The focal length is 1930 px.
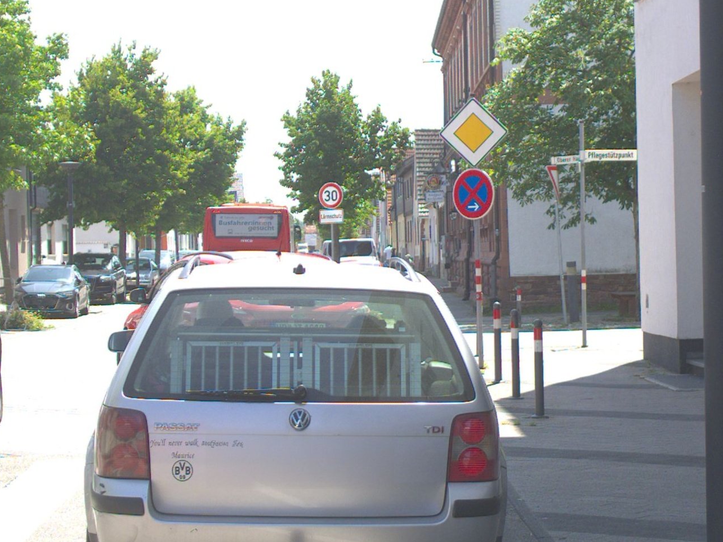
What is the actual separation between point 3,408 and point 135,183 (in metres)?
50.7

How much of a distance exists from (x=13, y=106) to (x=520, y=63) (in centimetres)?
1193

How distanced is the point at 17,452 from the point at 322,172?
3081 centimetres

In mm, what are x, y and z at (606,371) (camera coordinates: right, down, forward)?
(2804, 1144, 22122)

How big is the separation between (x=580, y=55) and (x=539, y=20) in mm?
7351

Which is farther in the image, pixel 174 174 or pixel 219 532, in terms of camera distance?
pixel 174 174

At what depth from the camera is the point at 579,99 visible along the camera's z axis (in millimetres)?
39317

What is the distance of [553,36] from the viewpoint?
123 feet

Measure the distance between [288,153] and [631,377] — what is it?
25.3 metres

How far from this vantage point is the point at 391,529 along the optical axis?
712 cm

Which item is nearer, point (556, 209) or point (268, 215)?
point (556, 209)

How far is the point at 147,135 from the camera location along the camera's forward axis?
6765 cm

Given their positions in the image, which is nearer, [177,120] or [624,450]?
[624,450]

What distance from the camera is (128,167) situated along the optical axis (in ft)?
223

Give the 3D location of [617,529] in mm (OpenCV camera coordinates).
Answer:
(1387, 1391, 10463)

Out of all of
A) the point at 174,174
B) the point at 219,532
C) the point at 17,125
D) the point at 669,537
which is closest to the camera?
the point at 219,532

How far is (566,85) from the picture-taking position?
37568mm

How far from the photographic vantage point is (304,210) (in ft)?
180

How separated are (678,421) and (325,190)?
97.9 feet

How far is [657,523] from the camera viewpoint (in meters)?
10.5

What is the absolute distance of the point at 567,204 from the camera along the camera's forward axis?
44779mm

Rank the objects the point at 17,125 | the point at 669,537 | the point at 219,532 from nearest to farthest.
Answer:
1. the point at 219,532
2. the point at 669,537
3. the point at 17,125

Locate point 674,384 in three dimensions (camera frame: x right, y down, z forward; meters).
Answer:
(3.24, 1.17, 19.97)
